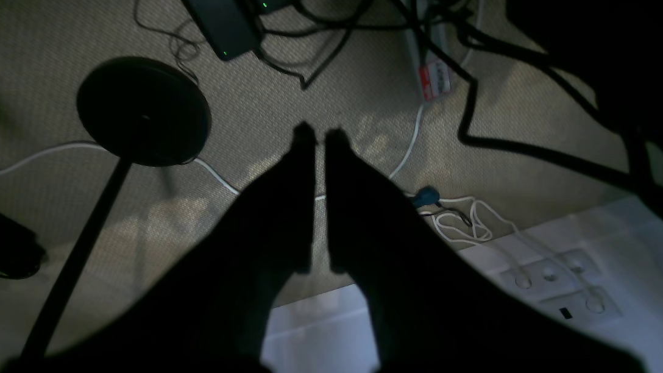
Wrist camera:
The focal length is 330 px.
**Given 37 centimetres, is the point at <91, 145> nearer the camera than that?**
no

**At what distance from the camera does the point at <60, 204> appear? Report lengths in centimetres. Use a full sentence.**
The point at <60, 204> appears at a camera distance of 76.9 centimetres.

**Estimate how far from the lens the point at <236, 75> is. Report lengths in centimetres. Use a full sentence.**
Relative to the camera, the point at <236, 75> sits at a depth of 59.5 centimetres.

